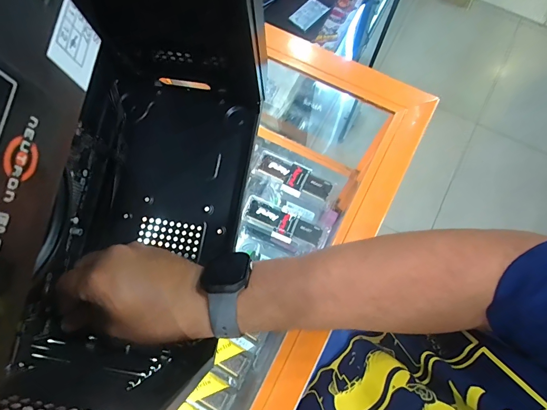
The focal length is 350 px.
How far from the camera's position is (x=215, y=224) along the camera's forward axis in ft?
1.138

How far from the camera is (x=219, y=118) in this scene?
14.51 inches

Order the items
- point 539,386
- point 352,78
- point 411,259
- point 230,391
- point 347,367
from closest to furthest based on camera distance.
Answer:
1. point 539,386
2. point 411,259
3. point 347,367
4. point 352,78
5. point 230,391

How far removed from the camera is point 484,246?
24.4cm

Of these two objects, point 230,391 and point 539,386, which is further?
point 230,391

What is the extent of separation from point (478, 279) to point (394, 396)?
109 millimetres

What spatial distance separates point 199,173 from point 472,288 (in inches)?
10.12

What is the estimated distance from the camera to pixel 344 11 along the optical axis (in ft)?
2.872

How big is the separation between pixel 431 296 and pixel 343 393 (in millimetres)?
123

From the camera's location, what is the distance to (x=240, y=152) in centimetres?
36.0

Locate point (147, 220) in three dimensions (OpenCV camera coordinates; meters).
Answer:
(-0.126, 0.016, 0.349)

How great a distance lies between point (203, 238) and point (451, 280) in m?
0.219

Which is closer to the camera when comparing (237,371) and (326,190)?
(237,371)

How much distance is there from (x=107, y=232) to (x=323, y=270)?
21.6 cm

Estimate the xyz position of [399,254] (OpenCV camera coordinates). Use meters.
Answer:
(0.095, 0.037, 0.265)

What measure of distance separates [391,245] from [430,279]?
39 millimetres

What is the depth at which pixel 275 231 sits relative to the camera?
597 mm

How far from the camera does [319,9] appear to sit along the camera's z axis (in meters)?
0.848

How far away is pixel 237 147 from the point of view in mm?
361

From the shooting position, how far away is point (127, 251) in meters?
0.279

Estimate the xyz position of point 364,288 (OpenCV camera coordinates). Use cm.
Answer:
(6.8, 6.2, 26.0)

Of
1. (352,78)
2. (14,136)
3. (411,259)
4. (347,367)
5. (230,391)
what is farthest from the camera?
(230,391)

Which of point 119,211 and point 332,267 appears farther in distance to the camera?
point 119,211
